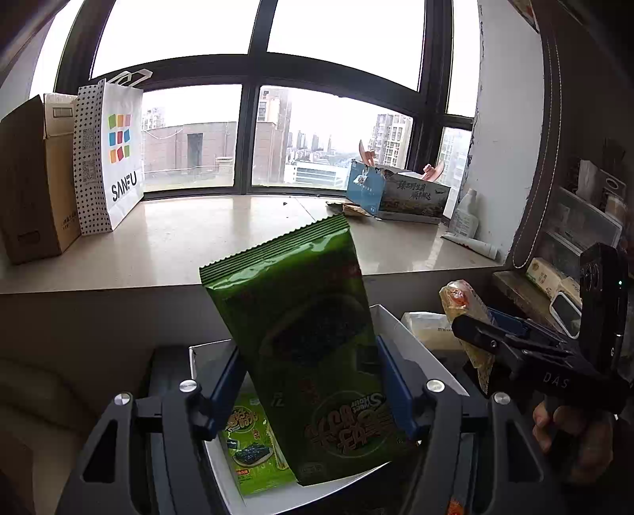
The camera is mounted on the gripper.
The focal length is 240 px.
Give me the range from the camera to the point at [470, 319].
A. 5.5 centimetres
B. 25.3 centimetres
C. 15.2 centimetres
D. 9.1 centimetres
C
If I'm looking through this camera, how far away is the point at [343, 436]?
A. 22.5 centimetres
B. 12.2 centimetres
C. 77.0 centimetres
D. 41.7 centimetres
B
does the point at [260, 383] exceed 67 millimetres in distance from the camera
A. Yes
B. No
A
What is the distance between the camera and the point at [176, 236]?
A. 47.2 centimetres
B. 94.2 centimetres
A
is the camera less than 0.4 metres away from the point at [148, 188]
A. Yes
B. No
B
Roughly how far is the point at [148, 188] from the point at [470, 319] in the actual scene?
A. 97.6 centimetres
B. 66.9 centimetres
A
